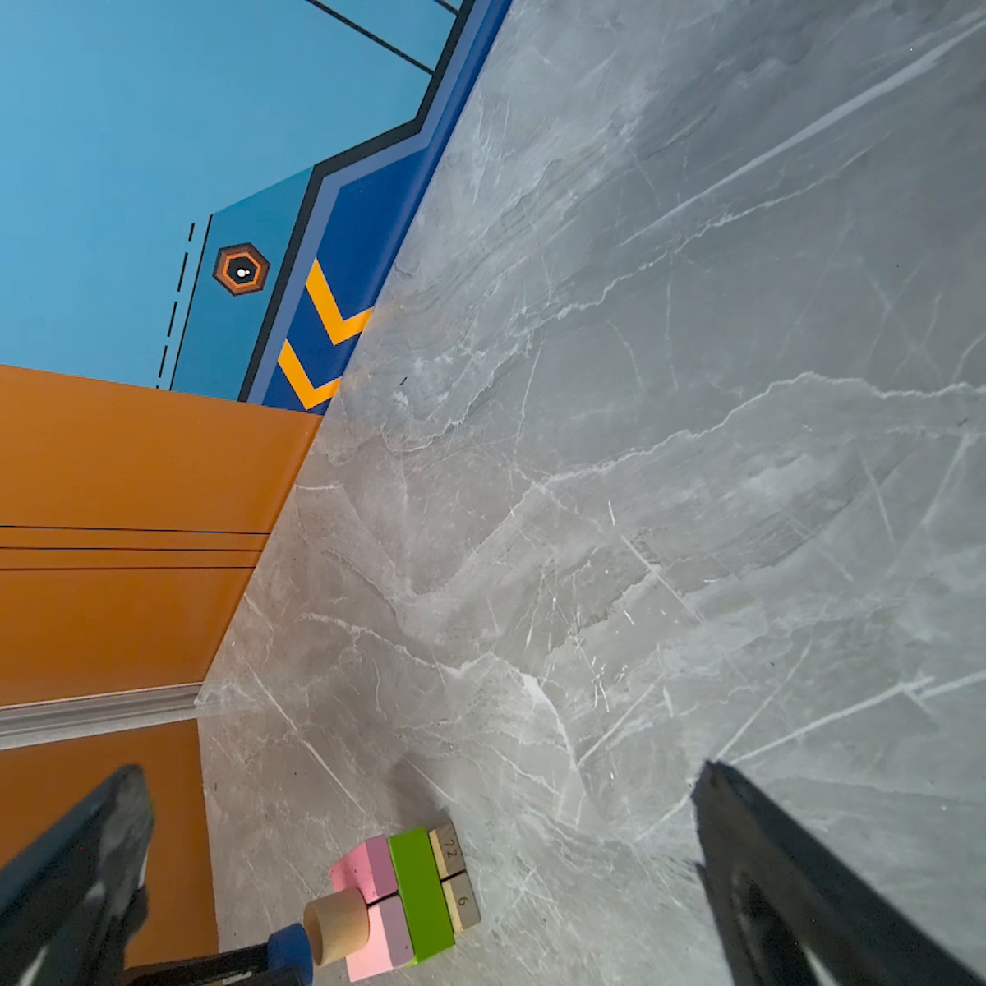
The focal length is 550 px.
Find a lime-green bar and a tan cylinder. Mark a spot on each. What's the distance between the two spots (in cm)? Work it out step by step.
Lime-green bar: pixel (432, 933), depth ≈ 32.4 cm
Tan cylinder: pixel (334, 915), depth ≈ 31.9 cm
Offset across the image ≈ 5.8 cm
Depth offset = 32.4 - 31.9 = 0.5 cm
Straight-line distance = √(offset across the image² + depth offset²) = √(5.8² + 0.5²) = 5.8 cm
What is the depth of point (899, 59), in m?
0.192
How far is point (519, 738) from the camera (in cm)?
31.8
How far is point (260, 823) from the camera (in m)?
0.641
